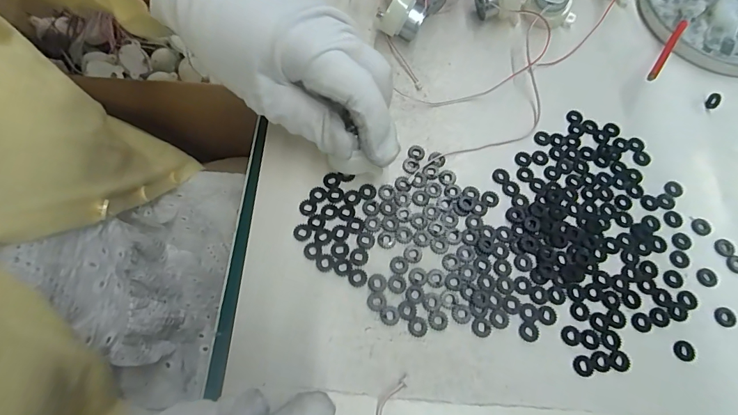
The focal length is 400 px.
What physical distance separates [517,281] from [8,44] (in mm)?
315

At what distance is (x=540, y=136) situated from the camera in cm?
26.7

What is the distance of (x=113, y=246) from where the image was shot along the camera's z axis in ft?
0.830

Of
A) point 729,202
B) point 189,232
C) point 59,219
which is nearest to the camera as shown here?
point 59,219

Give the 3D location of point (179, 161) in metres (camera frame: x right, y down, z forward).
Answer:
(-0.186, -0.046, 0.390)

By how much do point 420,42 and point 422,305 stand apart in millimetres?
194

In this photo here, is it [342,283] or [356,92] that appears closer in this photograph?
[356,92]

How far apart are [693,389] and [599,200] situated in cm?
11.2

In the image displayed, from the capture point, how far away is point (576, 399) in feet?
0.678

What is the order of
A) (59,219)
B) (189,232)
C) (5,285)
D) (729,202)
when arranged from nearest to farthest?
(5,285) → (59,219) → (729,202) → (189,232)

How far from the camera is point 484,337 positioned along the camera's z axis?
21.7 centimetres

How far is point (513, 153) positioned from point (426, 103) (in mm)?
68

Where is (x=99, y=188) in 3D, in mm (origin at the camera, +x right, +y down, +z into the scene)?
(-165, -12, 243)

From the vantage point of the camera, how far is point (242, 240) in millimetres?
236

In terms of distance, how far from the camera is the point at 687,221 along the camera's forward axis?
0.810 ft

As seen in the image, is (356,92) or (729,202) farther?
(729,202)

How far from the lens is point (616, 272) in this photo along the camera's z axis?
0.234 metres

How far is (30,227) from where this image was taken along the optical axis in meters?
0.194

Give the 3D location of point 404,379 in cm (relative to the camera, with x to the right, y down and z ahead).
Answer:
(1.8, 8.8, 20.4)

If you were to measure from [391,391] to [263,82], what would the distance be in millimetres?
174

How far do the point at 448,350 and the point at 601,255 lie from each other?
0.361ft

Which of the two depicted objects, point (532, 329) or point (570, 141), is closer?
point (532, 329)

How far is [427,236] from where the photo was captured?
23.8 cm
